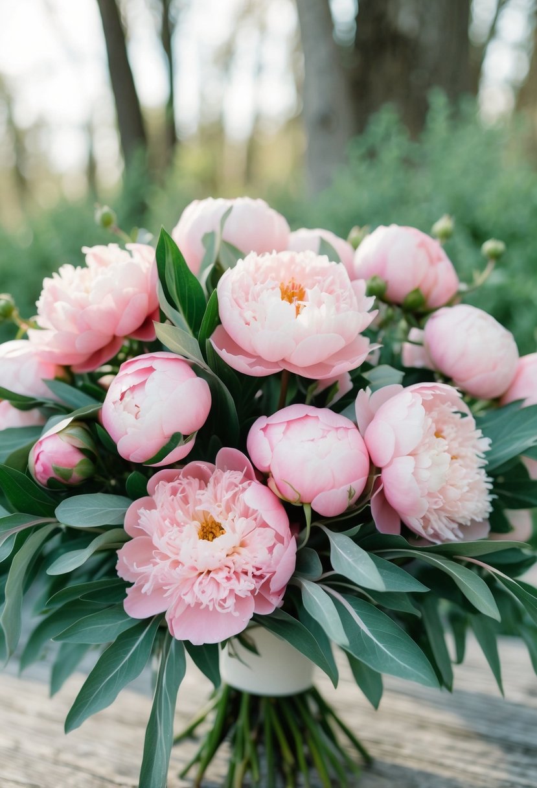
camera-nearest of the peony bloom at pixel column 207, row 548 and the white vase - The peony bloom
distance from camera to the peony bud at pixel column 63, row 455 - 59.3 cm
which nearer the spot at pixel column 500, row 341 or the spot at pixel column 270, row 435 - The spot at pixel column 270, row 435
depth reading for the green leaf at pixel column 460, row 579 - 56.2 cm
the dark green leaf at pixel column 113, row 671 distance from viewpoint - 57.4 cm
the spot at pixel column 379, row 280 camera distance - 68.6 cm
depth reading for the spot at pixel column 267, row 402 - 66.5 cm
